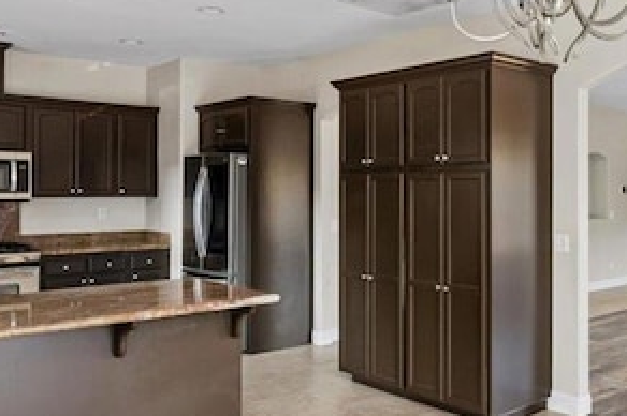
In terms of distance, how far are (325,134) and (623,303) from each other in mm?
4703

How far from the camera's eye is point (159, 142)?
23.9 feet

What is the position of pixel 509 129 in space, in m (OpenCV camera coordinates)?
(1.22, -0.49, 4.14)

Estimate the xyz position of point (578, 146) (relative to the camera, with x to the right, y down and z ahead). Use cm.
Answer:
(172, -40, 425)

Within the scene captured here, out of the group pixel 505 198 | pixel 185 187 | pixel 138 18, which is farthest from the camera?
pixel 185 187

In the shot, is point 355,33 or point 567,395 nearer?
point 567,395

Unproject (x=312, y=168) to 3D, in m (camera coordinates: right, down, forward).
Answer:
(0.02, -0.37, 6.58)

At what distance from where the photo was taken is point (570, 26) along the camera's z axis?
14.0ft

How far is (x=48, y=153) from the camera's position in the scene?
6.75 meters

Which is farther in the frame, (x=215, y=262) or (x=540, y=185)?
(x=215, y=262)

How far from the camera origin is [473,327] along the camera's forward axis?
4.19 m

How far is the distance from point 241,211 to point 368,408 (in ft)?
7.54

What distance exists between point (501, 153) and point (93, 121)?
14.0 feet

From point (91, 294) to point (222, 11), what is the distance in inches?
92.2

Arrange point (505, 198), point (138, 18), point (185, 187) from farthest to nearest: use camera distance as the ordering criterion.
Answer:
point (185, 187) > point (138, 18) > point (505, 198)

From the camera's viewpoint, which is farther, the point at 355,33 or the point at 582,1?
the point at 355,33

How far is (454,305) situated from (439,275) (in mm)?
225

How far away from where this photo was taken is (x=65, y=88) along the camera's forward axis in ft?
23.4

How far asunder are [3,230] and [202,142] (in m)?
1.90

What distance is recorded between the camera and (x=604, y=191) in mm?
9849

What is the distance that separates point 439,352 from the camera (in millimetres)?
4460

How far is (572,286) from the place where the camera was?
169 inches

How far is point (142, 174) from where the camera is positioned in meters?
7.22
